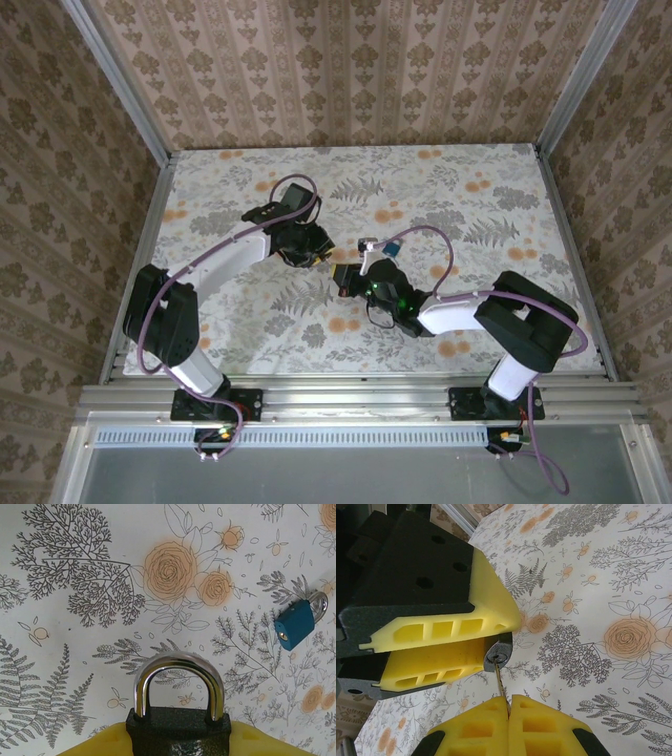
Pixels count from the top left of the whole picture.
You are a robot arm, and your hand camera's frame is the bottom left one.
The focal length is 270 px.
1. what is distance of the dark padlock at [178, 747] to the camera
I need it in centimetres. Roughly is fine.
Looks like 8 centimetres.
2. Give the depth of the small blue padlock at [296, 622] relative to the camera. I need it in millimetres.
Approximately 250 millimetres.
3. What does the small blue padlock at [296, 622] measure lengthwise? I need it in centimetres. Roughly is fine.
Best guess, 6 centimetres.
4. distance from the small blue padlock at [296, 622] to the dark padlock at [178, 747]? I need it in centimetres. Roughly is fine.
Approximately 21 centimetres.
